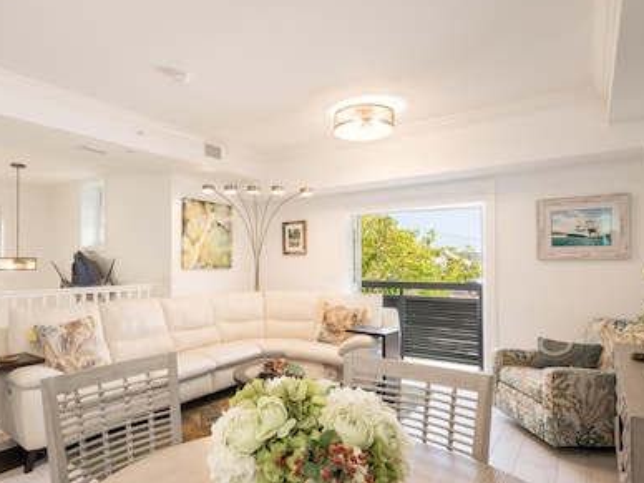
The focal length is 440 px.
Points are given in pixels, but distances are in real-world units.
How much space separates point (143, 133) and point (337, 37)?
206cm

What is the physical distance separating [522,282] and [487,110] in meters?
1.58

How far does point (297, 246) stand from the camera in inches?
219

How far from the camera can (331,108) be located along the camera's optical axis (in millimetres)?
3762

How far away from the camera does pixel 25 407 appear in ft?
7.85

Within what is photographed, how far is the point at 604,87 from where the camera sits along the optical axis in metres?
3.43

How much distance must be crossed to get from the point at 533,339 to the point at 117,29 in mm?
4108

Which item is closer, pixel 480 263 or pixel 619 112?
pixel 619 112

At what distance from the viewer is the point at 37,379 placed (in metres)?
2.45

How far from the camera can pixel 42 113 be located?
9.87 ft

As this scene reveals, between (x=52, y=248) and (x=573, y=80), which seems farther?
(x=52, y=248)

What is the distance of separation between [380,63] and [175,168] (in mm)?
2527

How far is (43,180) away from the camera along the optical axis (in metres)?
5.80

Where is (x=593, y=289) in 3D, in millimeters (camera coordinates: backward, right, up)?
(-4037, 2203, -411)

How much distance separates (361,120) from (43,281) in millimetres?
5376

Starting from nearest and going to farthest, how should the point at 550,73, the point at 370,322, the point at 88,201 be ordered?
the point at 550,73, the point at 370,322, the point at 88,201

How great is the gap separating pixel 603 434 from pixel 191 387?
9.43ft

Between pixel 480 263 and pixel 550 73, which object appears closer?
pixel 550 73

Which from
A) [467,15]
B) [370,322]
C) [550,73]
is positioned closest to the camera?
[467,15]

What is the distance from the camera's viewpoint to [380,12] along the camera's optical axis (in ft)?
7.95

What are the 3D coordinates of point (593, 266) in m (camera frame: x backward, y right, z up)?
(-4.06, 2.21, -0.22)

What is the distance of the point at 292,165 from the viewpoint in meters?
5.18

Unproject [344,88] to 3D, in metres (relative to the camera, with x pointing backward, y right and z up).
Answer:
(-3.38, 0.14, 1.13)
